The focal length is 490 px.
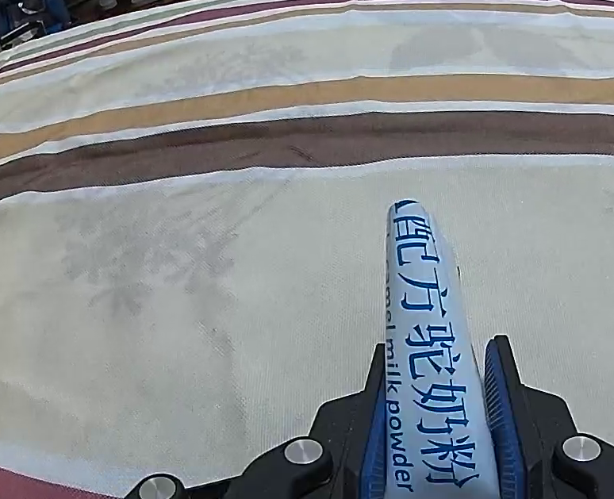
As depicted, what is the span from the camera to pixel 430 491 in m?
0.083

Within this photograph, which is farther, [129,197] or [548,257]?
[129,197]

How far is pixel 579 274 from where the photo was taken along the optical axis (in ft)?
0.430

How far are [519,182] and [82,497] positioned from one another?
176 millimetres

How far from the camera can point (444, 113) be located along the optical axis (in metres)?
0.187

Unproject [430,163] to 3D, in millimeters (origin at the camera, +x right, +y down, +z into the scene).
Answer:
(44, -32, 171)

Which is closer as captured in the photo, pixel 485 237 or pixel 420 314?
pixel 420 314

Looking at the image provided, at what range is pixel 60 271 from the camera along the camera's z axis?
0.567 feet

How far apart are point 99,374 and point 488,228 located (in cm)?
13.4

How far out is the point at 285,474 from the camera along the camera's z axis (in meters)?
0.074

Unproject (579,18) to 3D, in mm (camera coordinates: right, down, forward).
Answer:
(151, -138, 228)

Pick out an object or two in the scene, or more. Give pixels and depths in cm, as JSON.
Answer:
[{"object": "white milk powder sachet", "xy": [429, 386], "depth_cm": 8.9}, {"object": "striped bedspread", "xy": [195, 197], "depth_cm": 18.2}]

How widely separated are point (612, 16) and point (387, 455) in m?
0.285

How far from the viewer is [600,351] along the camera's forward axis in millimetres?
115

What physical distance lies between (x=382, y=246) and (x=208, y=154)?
3.45 inches

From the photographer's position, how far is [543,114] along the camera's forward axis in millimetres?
178

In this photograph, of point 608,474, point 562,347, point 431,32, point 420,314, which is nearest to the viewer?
point 608,474

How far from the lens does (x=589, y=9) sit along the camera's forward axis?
0.770 ft
